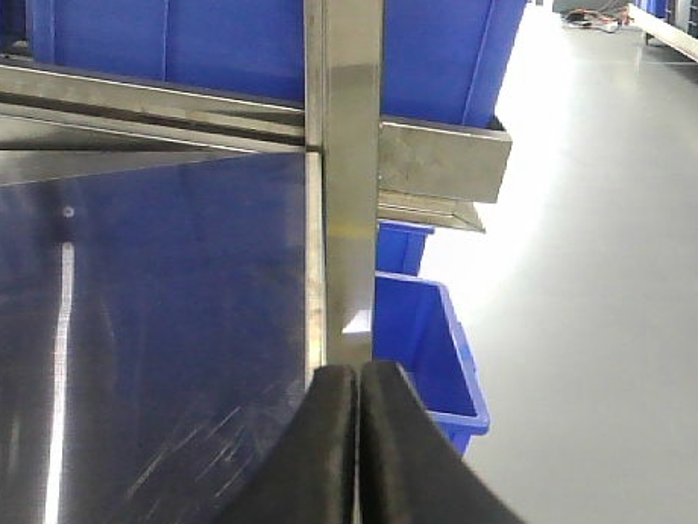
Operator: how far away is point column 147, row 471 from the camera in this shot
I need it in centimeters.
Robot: ~31.2 centimeters
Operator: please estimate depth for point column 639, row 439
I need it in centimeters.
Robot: ~149.6 centimeters
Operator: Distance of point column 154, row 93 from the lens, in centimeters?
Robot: ~66.8 centimeters
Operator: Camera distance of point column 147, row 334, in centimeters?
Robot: ~40.0 centimeters
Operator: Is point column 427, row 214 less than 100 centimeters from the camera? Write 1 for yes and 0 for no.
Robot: 1
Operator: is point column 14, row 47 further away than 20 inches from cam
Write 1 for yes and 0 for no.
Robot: 1
